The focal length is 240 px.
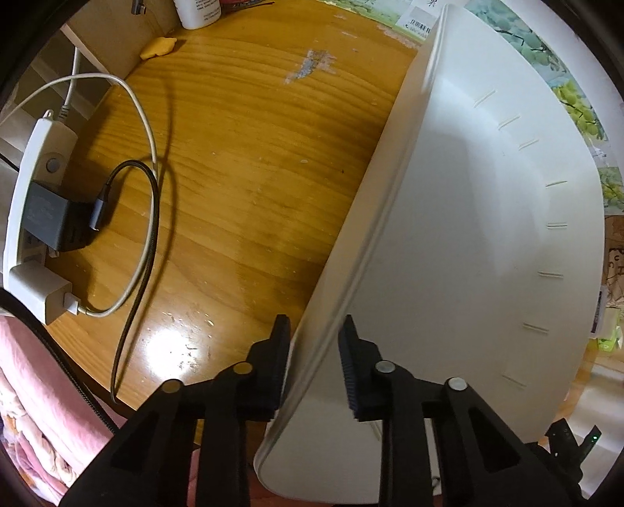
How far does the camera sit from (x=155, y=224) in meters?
0.219

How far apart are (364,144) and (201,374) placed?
1.105ft

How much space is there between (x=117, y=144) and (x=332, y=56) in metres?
0.318

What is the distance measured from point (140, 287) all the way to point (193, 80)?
27.2 centimetres

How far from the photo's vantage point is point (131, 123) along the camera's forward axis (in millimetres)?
217

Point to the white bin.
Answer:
(487, 241)

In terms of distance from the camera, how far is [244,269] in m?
0.246

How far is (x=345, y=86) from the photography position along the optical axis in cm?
25.4

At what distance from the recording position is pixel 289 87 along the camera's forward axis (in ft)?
0.802

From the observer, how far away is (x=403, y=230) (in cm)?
25.2

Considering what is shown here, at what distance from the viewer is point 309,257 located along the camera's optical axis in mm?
255

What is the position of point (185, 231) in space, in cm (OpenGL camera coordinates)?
(-13.4, 3.0, -23.5)

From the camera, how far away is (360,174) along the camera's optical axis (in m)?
0.260

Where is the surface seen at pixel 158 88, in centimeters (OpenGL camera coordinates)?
(-20.9, 23.6, -21.9)

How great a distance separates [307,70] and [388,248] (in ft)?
0.827
